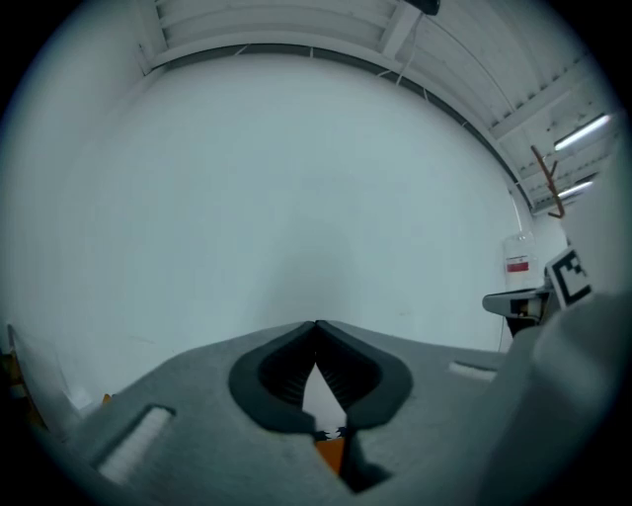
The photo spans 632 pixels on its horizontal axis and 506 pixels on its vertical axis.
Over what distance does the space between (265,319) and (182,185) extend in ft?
1.533

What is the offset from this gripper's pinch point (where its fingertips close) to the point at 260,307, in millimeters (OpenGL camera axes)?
(-140, -85, -226)

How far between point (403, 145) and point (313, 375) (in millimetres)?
948

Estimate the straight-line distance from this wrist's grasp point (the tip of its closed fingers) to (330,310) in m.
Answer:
0.276

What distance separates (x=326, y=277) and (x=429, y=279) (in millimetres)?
375

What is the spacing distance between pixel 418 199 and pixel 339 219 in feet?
1.193

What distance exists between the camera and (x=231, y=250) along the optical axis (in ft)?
1.139

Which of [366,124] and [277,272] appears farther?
[366,124]

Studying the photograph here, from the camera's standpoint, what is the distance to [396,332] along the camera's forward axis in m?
0.386

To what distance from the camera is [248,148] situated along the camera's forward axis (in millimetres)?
407

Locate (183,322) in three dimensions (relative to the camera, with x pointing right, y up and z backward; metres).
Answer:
(-0.340, -0.187, -0.288)

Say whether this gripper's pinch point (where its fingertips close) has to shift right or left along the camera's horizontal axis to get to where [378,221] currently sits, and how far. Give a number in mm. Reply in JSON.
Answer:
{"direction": "right", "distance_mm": 191}

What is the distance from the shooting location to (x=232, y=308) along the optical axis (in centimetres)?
32.3

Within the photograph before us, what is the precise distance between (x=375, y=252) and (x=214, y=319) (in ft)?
1.537

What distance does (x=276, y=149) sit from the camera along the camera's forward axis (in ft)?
1.389

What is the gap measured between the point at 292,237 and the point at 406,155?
0.631 m

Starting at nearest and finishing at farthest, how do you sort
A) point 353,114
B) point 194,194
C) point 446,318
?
1. point 194,194
2. point 446,318
3. point 353,114

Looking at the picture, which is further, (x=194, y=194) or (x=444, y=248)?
(x=444, y=248)

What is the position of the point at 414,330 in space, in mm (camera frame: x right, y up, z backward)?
(322, -260, -398)

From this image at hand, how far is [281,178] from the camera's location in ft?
1.337

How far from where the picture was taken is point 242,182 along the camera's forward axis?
0.384m

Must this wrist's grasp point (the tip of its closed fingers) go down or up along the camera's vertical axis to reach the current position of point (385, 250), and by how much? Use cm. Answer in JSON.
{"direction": "up", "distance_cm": 5.3}

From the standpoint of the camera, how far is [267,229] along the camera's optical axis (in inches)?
14.70

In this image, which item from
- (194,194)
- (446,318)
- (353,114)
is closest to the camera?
(194,194)

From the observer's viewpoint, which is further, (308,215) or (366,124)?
(366,124)

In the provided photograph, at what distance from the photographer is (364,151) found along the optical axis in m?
0.491

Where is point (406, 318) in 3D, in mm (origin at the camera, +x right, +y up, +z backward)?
(285, -213, -400)
